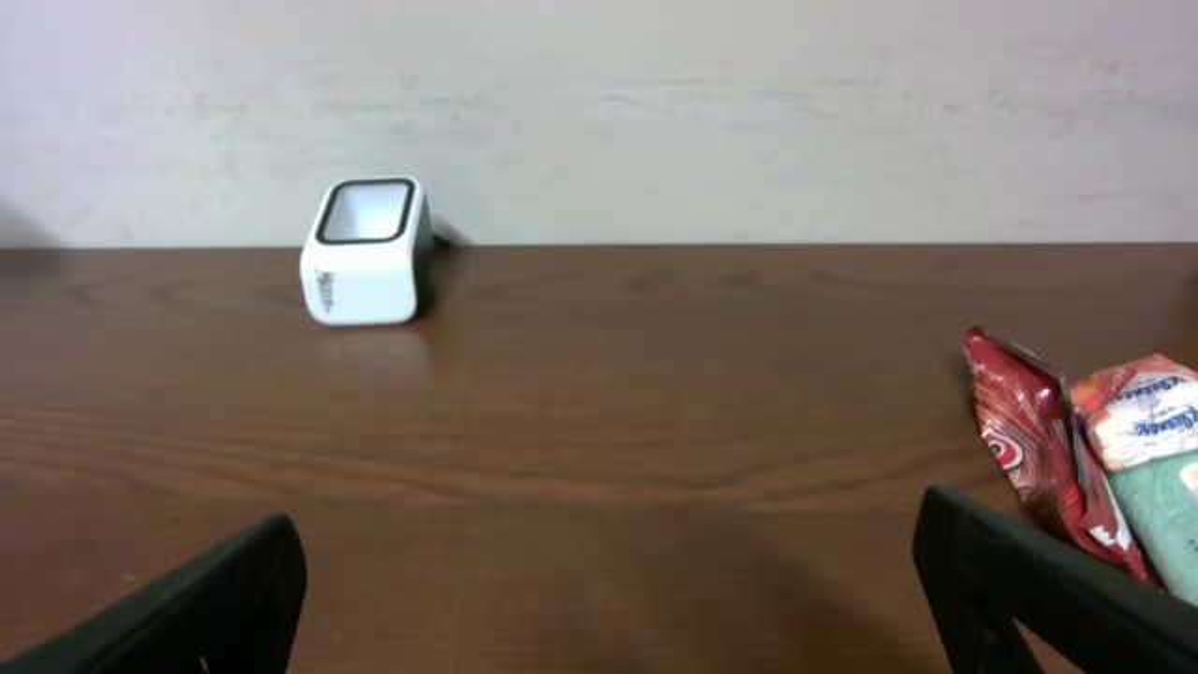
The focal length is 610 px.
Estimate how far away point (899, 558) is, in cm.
28.6
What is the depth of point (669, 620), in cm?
26.3
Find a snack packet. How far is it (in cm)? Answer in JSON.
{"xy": [1030, 422], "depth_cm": 33.7}
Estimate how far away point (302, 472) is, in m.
0.347
